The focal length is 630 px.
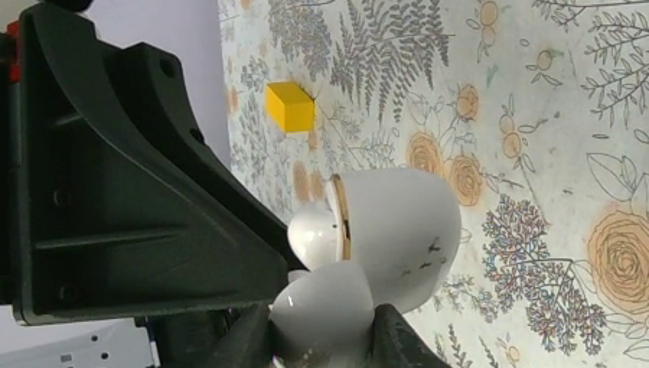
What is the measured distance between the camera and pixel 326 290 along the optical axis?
0.405 feet

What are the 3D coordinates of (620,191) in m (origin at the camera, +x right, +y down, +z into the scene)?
(0.110, 0.003, 0.231)

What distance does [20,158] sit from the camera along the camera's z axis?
19.0cm

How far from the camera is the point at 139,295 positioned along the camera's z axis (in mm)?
182

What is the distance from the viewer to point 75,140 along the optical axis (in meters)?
0.198

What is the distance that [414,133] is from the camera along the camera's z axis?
36.7 centimetres

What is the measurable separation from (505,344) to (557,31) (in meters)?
0.151

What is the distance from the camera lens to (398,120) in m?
0.382

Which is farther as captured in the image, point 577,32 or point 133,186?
point 577,32

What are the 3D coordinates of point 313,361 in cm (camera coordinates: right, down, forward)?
(-0.2, 3.6, 12.5)

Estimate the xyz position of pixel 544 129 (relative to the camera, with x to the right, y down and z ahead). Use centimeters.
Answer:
(9.3, -2.3, 26.6)

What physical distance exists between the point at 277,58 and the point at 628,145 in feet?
1.290

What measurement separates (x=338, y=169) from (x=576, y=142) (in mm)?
246

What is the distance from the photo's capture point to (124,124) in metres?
0.191

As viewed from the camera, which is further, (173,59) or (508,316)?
(508,316)

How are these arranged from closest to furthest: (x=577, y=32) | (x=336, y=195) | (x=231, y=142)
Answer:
(x=336, y=195) < (x=577, y=32) < (x=231, y=142)

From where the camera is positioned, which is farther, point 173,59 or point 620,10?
point 173,59

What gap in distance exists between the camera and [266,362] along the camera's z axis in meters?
0.120

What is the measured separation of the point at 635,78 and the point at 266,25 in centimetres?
42.0

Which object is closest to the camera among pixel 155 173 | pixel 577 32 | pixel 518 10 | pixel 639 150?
pixel 155 173

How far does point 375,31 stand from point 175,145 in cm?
21.0

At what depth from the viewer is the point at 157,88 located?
231 millimetres
